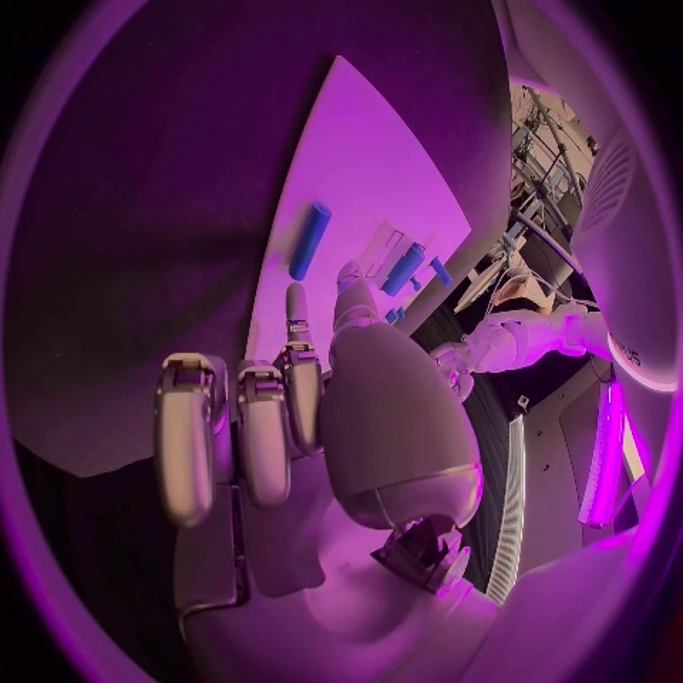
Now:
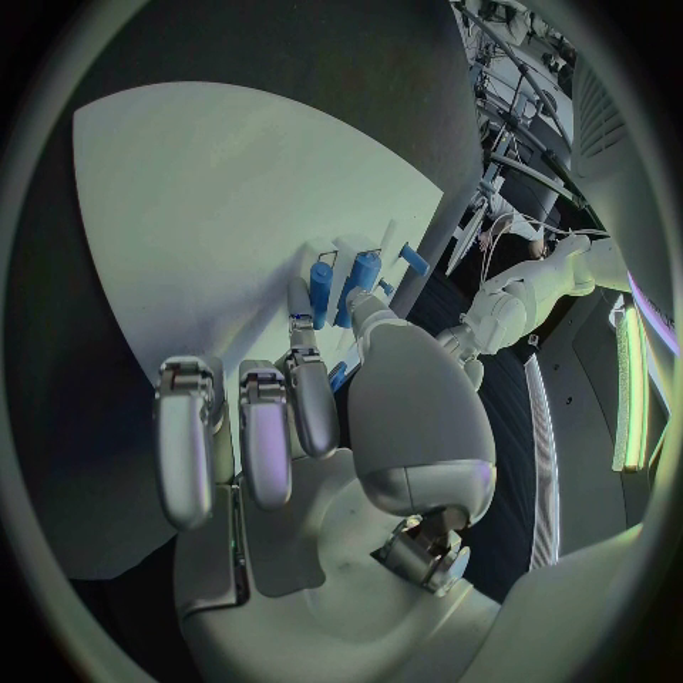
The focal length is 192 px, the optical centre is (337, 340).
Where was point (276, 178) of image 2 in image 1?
[391, 172]
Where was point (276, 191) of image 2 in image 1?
[388, 179]
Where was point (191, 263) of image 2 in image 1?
[336, 189]
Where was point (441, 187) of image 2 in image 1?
[471, 224]
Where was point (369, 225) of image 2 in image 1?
[420, 229]
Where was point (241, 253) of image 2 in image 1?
[358, 203]
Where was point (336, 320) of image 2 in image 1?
[384, 286]
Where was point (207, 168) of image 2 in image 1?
[369, 145]
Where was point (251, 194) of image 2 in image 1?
[378, 172]
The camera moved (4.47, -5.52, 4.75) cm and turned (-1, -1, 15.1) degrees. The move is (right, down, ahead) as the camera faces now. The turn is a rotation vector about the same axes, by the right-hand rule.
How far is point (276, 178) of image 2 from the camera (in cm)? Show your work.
Match in image 1: (391, 172)
Lens distortion: too large to triangulate
Depth by eye ≈ 7.7 cm
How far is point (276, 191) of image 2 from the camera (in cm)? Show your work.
Match in image 1: (388, 179)
Lens distortion: too large to triangulate
Depth by eye ≈ 8.1 cm
